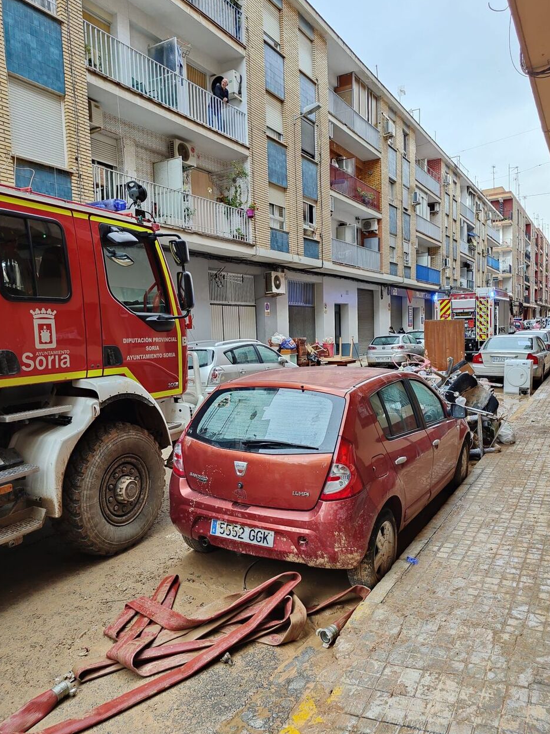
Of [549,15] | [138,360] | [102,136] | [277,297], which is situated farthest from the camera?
[277,297]

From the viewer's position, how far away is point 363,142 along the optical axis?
24.8m

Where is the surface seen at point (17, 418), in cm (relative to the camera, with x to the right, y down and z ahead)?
(-184, 37, 364)

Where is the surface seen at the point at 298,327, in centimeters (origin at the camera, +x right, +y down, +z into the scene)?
(102, -172, 2213)

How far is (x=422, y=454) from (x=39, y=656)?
10.2 feet

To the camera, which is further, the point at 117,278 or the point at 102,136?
the point at 102,136

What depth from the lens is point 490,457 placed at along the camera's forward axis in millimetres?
6975

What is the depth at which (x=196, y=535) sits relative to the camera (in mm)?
3771

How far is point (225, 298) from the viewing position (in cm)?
1753

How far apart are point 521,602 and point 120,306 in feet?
12.4

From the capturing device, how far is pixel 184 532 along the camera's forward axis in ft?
12.7

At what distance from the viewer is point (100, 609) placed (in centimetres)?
352

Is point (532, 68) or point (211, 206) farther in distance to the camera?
point (211, 206)

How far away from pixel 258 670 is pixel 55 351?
2.65m

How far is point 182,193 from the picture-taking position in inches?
553

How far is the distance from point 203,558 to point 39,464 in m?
1.51

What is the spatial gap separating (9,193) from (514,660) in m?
4.32

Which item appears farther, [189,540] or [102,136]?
[102,136]

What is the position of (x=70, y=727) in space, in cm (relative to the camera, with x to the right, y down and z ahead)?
(-94, 167, 234)

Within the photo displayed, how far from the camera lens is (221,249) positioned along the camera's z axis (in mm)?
15274

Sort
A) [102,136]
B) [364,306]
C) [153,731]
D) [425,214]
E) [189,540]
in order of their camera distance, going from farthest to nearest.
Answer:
[425,214] → [364,306] → [102,136] → [189,540] → [153,731]

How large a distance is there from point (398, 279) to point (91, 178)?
66.3 feet

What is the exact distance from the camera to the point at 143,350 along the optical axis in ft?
15.7
